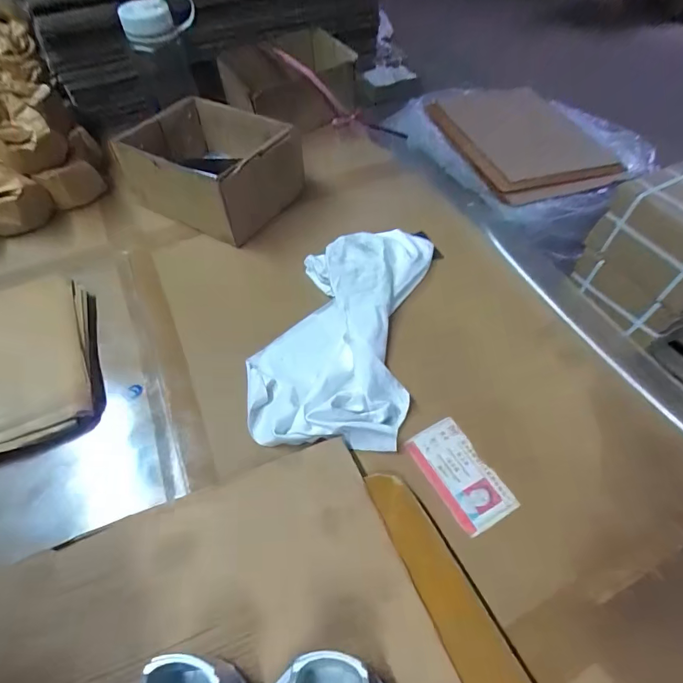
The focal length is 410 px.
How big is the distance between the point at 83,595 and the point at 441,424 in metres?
0.31

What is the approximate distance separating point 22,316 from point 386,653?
0.51 meters

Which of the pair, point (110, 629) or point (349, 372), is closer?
point (110, 629)

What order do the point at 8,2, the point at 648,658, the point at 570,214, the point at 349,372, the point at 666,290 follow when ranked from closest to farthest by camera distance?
the point at 648,658
the point at 349,372
the point at 8,2
the point at 666,290
the point at 570,214

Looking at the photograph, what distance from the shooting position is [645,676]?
0.27 m

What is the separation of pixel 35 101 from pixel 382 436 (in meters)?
0.66

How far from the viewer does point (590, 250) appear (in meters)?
1.24

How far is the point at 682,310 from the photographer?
1.06 metres

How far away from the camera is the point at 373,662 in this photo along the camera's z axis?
26.3 cm

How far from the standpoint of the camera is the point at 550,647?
0.28 metres

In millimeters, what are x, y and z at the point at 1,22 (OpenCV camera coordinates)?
(-633, -593, 771)

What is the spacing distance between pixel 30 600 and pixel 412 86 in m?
2.65

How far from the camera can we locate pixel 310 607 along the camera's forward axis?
0.29 m

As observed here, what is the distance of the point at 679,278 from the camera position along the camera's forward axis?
1032mm

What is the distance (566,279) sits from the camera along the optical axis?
1.38 m

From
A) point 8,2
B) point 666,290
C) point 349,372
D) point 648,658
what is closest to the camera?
point 648,658

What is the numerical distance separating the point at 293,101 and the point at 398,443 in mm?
600

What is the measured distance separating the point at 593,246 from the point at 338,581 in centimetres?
127.7

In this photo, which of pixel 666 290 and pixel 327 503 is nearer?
pixel 327 503

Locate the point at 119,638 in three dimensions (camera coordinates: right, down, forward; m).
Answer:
(-0.150, 0.201, 0.280)

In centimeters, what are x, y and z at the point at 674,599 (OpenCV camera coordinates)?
(23.6, 18.3, 29.3)

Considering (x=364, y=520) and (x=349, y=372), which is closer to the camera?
(x=364, y=520)

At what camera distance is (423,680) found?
25.8 centimetres
